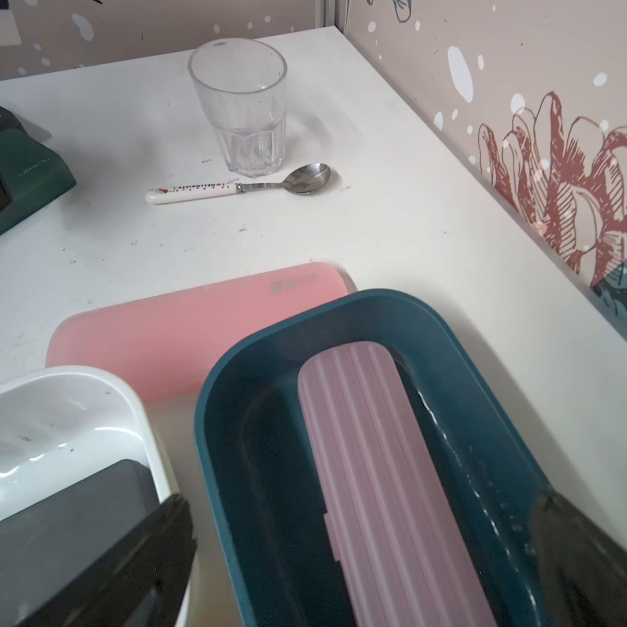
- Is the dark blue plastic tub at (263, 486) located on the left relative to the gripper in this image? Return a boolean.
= True
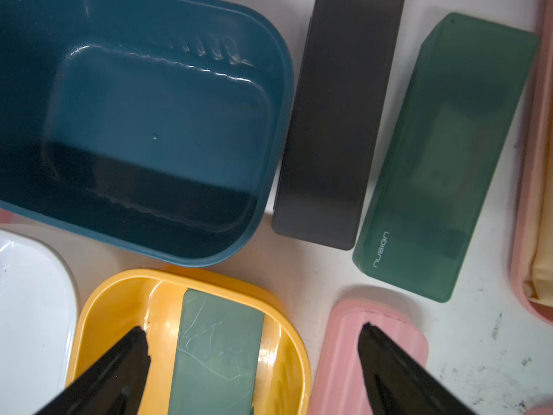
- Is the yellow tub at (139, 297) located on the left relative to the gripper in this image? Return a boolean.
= True
